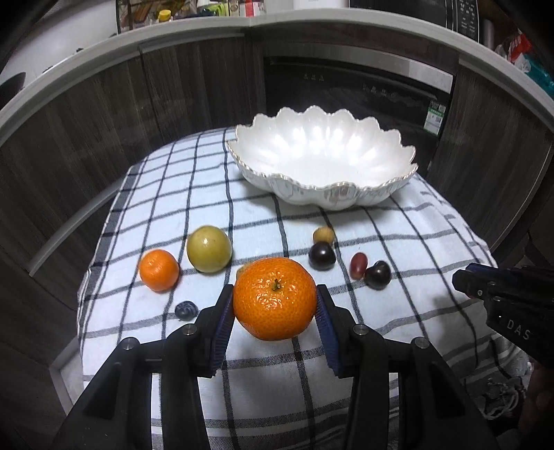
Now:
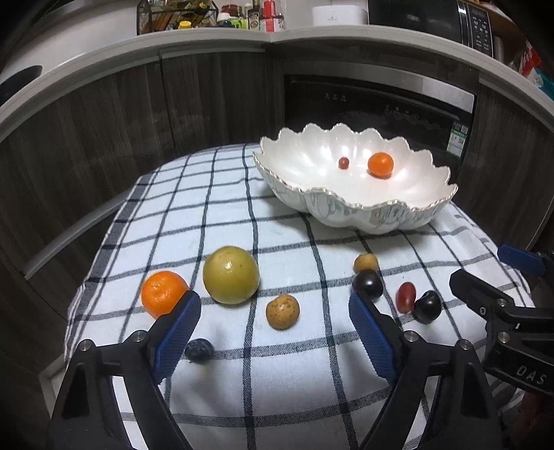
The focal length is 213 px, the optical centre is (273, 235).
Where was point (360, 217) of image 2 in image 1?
[317, 196]
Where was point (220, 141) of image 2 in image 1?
[204, 123]
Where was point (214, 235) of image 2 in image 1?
[197, 216]
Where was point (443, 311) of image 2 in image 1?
[396, 279]
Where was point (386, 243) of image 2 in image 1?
[347, 217]
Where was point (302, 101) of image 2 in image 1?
[281, 82]
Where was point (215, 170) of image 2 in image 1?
[198, 156]
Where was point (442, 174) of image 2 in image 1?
[408, 153]
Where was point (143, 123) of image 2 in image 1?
[129, 116]
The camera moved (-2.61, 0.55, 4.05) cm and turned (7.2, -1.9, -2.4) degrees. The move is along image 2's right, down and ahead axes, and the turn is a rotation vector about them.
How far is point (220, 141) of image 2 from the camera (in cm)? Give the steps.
Match in image 1: (204, 123)
Lens distortion: too large to triangulate
Estimated depth ~ 60.5 cm
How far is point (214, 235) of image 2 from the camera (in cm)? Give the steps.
Match in image 1: (197, 216)
Lens distortion: small
Without the rotation = (197, 216) rotated by (-7.2, 1.9, 2.4) degrees = (205, 240)
Shift in x = 205 - 214 = -9 px, too small to triangulate
Estimated depth ~ 24.1 cm
